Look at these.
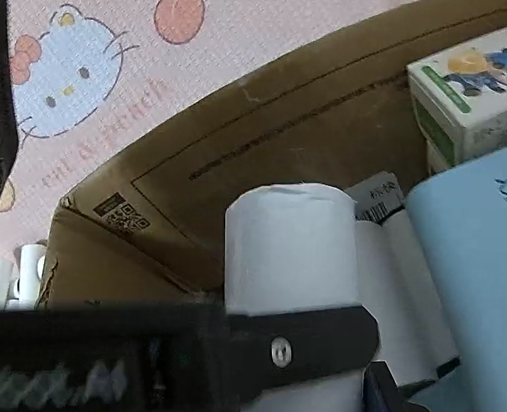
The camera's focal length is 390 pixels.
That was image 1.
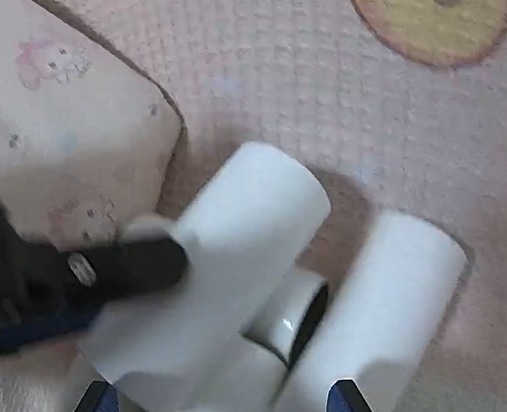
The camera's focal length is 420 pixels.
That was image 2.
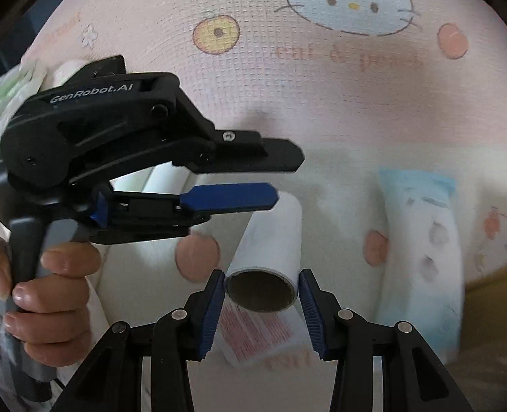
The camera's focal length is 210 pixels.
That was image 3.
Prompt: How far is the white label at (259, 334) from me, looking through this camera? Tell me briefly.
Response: About 0.181 m.

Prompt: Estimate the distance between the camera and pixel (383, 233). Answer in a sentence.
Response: I'd say 0.202 m.

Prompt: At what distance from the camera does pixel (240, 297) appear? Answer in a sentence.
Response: Its depth is about 0.121 m.

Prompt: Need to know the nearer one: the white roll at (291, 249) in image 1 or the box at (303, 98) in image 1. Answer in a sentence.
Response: Pretty sure it's the white roll.

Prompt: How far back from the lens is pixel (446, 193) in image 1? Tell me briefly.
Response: Maybe 0.137 m.

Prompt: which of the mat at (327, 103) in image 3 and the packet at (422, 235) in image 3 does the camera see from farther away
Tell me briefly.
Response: Farther: the mat

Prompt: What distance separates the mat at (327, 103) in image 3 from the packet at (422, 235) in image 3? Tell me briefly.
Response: Close to 0.215 m.

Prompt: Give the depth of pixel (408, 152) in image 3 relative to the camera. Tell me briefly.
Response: Looks like 0.239 m.

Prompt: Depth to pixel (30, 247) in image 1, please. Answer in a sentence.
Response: It's roughly 0.494 m from the lens.

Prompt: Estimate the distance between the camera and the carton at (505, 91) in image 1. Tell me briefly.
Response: Roughly 0.129 m from the viewpoint.

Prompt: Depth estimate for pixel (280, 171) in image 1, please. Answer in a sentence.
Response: The depth is 0.206 m.

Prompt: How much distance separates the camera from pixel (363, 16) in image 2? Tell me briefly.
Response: 0.156 m from the camera.

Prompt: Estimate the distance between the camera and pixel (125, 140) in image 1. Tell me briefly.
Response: 0.482 m or so.

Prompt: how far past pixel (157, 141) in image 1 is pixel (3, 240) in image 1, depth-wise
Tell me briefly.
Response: Just about 0.344 m.

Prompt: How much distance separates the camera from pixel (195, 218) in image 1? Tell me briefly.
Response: Depth: 0.221 m.

